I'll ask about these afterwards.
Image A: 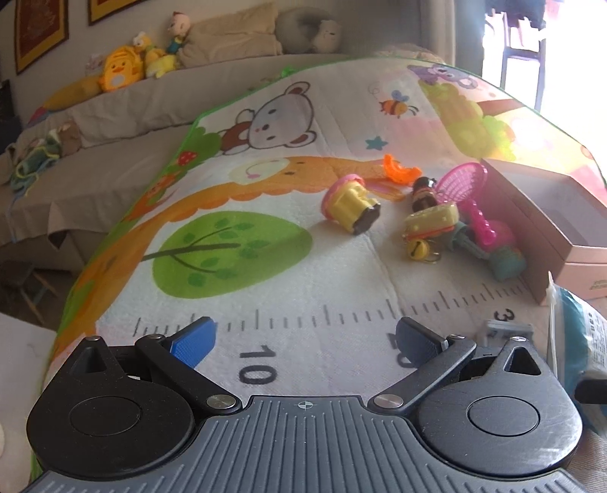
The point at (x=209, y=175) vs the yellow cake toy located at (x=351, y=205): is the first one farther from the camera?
Yes.

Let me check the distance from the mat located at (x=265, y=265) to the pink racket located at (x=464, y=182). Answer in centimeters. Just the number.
25.1

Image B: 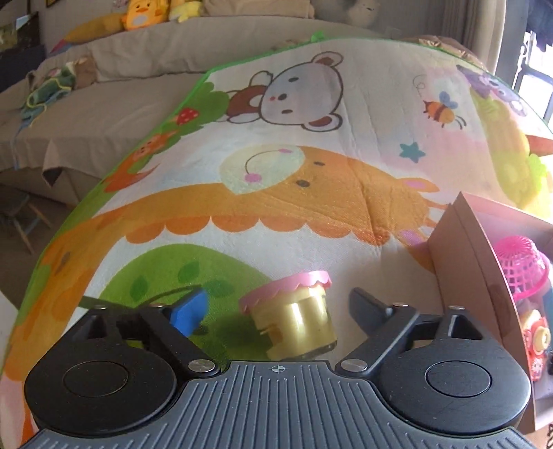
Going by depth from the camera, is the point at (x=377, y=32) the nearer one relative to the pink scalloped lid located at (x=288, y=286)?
No.

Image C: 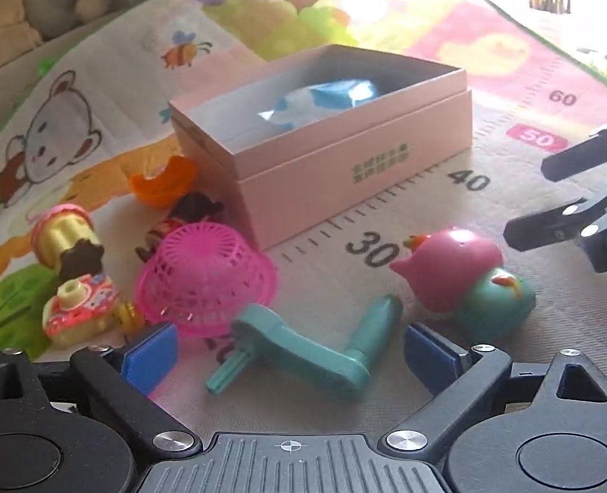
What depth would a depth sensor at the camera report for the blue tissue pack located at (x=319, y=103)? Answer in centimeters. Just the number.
33.1

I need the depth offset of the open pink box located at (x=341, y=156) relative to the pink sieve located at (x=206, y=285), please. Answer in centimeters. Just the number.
4.6

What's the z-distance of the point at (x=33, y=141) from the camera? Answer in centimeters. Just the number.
59.5

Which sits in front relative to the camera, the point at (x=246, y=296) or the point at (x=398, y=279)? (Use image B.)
point at (x=246, y=296)

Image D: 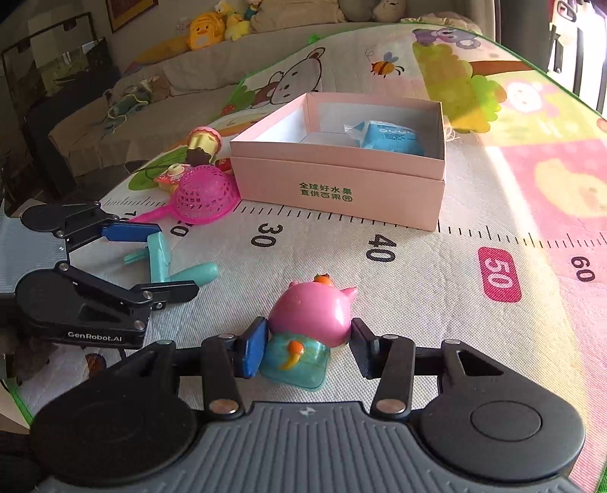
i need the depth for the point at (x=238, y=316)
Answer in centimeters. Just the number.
19.4

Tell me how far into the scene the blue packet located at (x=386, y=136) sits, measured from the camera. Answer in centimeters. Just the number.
27.0

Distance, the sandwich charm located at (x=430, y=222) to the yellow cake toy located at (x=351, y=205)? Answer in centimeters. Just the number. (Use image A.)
7.9

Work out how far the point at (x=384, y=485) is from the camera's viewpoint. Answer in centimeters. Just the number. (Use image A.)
3.5

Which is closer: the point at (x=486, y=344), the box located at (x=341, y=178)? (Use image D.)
point at (x=486, y=344)

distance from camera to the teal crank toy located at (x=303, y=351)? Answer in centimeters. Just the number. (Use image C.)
16.3

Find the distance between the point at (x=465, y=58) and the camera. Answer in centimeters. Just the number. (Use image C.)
44.4

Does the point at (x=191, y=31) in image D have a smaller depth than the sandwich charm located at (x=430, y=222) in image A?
No.

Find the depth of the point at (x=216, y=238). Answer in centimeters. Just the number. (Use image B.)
21.0

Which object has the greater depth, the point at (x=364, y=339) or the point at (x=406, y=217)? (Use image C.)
point at (x=406, y=217)

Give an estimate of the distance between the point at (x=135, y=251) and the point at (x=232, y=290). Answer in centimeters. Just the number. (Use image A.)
16.1

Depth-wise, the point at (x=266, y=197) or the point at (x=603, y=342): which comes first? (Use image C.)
point at (x=603, y=342)

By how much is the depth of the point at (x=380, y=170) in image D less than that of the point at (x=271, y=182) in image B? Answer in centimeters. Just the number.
5.8

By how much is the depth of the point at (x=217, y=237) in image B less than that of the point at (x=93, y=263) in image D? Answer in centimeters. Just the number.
4.4

